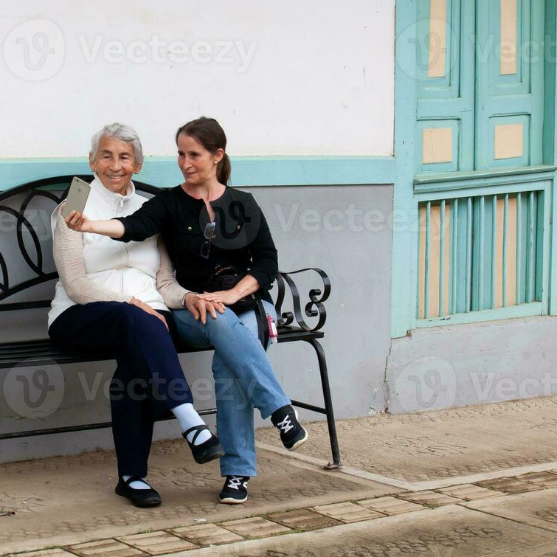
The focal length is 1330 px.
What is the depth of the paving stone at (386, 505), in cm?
538.7
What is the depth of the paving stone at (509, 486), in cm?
572.3
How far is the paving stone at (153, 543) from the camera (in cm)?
486.7
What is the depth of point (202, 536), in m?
4.973
